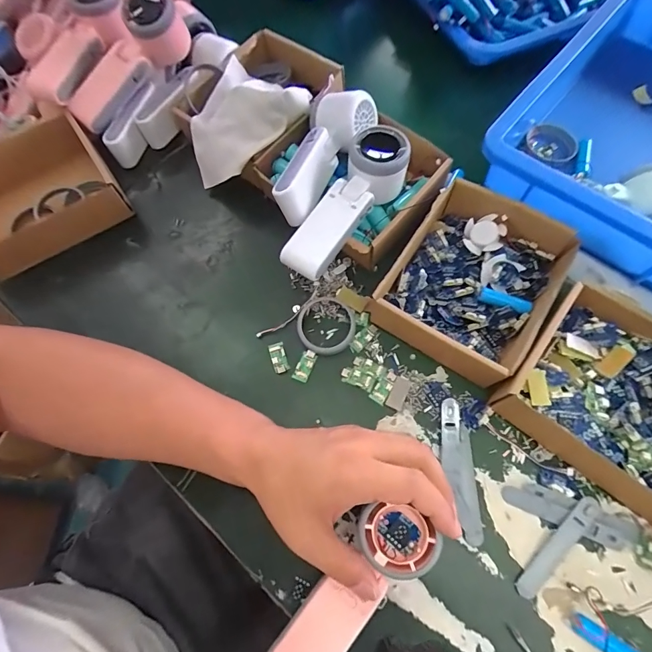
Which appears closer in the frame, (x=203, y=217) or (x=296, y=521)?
(x=296, y=521)

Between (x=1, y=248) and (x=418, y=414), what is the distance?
0.442 meters

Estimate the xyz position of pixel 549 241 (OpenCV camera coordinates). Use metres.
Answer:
(0.225, -0.085, 0.381)

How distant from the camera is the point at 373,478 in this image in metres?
0.254

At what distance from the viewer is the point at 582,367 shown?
33.7 cm

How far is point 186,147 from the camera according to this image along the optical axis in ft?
1.584

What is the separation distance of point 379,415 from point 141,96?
1.478ft

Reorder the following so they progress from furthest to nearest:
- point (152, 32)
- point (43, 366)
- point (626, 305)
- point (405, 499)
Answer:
1. point (152, 32)
2. point (626, 305)
3. point (43, 366)
4. point (405, 499)

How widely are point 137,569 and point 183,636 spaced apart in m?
0.083

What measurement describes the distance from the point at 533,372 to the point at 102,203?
0.458 meters

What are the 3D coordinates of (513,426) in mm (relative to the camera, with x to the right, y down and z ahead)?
(172, 92, 347)

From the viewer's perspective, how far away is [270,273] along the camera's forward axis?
417 mm

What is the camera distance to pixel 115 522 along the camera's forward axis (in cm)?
45.4

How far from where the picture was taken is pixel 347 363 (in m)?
0.374

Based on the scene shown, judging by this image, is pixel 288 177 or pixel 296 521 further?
pixel 288 177

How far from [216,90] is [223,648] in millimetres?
603

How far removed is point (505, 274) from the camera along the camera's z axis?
1.232 feet

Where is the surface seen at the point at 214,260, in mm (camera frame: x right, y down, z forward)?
(-125, -74, 424)

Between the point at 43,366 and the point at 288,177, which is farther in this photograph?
the point at 288,177

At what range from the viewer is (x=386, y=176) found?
1.199 ft

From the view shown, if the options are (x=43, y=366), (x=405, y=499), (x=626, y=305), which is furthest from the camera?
(x=626, y=305)

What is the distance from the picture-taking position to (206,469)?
298 millimetres

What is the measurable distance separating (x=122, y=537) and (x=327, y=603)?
0.289m
